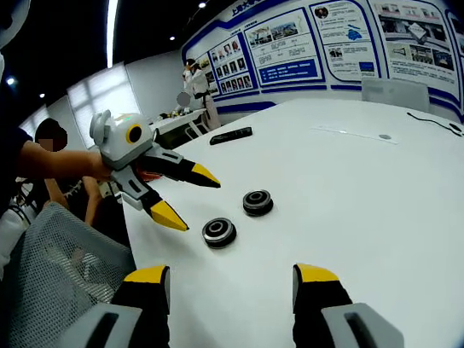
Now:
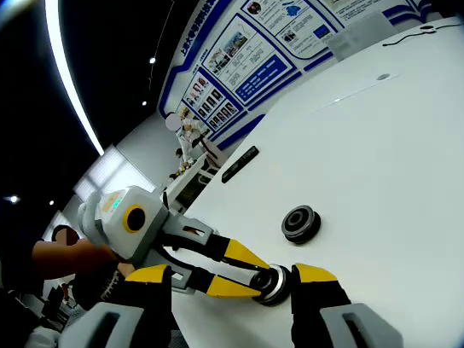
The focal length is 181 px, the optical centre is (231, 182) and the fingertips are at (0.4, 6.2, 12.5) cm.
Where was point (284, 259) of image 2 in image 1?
[235, 220]
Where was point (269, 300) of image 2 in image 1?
[212, 242]
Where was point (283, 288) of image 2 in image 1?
[226, 238]
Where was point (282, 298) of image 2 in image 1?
[223, 244]
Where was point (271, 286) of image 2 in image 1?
[219, 232]
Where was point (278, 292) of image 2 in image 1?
[222, 239]
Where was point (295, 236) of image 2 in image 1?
[250, 208]
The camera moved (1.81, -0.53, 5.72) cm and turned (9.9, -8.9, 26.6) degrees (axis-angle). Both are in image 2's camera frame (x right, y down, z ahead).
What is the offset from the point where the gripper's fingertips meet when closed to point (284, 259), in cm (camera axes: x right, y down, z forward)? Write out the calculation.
Same point in image 1: (235, 220)
Lens distortion: too large to triangulate
Depth: about 18.0 cm
Right of the camera: about 5.8 cm
Down from the camera: about 8.4 cm
Offset = (right, down, depth) - fingertips = (5.8, 8.4, 18.0) - (0.4, 6.2, 12.5) = (5.4, 2.2, 5.5) cm
Between the fingers? no
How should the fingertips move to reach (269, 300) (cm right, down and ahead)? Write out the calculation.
Same point in image 1: (212, 242)
Lens distortion: too large to triangulate
Depth: about 13.3 cm
Right of the camera: about 3.4 cm
Down from the camera: about 10.4 cm
Offset = (right, down, depth) - fingertips = (3.4, 10.4, 13.3) - (0.4, 6.2, 12.5) = (3.0, 4.2, 0.8) cm
Between the fingers? no
